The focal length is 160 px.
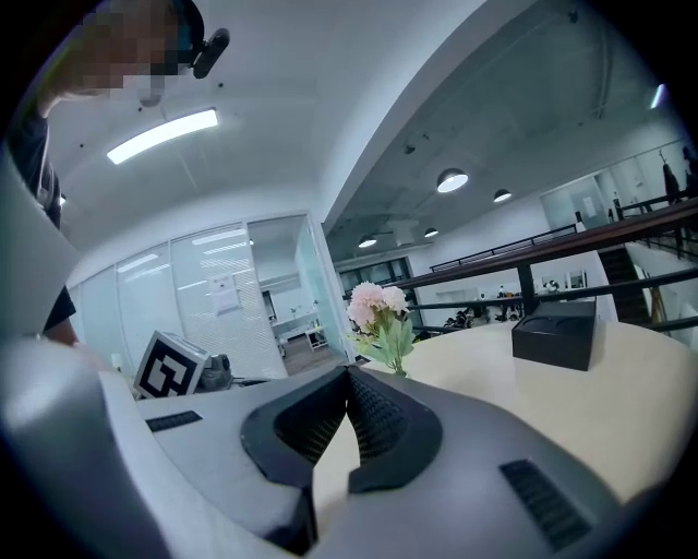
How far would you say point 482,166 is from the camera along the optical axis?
314.0 cm

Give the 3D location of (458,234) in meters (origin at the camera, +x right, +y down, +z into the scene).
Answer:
(3.889, -1.663, 5.106)

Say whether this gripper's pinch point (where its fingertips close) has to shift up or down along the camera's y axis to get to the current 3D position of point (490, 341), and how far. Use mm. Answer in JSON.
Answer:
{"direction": "down", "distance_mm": 146}

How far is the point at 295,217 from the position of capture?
7.410ft

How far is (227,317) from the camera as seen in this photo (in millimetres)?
1745

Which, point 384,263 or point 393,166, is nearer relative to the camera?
point 393,166

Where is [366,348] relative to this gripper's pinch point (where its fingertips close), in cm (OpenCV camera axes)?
(4.1, 7.8, 19.5)

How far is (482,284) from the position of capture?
4.790m

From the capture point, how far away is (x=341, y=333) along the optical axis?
226.6cm

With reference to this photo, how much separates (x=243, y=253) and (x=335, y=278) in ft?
4.237

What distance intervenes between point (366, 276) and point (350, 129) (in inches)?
159.46

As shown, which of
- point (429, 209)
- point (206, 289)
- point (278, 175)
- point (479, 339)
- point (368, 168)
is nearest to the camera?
point (479, 339)

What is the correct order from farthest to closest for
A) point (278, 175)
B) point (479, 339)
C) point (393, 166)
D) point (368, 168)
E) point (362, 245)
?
point (362, 245)
point (393, 166)
point (278, 175)
point (368, 168)
point (479, 339)

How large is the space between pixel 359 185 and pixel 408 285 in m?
1.248

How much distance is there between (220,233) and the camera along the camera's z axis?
1.817 metres

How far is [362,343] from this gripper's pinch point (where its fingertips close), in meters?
0.215

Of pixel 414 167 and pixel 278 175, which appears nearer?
pixel 278 175

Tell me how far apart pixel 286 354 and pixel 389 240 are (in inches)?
169.58

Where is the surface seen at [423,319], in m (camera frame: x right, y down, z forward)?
(2.814, 1.459, 5.823)

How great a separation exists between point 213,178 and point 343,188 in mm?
2002

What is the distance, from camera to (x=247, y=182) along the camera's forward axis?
1.970 metres

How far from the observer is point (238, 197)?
6.295ft

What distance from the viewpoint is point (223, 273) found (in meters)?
1.784

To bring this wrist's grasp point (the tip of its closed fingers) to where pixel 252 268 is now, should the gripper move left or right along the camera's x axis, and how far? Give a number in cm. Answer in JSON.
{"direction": "left", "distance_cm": 125.1}

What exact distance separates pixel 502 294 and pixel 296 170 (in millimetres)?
6505

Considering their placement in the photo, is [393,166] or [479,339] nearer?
[479,339]

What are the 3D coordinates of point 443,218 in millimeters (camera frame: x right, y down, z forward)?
(3286, -2168, 5090)
